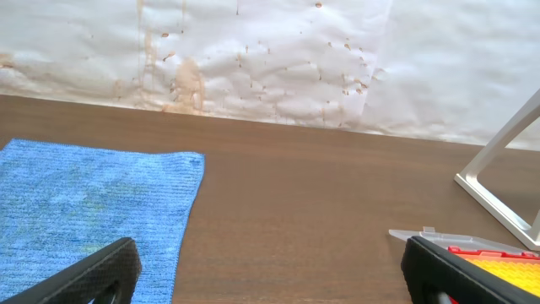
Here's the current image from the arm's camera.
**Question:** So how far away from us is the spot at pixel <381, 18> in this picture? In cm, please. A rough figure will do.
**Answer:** 54 cm

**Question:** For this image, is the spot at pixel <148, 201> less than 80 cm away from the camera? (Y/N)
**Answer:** Y

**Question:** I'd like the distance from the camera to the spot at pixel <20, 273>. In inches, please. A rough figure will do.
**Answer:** 10 in

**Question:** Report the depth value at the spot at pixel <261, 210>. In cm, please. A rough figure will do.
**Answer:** 37 cm

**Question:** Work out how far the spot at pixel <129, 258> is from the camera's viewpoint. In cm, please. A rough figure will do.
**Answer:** 9 cm

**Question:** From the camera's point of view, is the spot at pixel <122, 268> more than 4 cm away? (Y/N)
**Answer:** Y

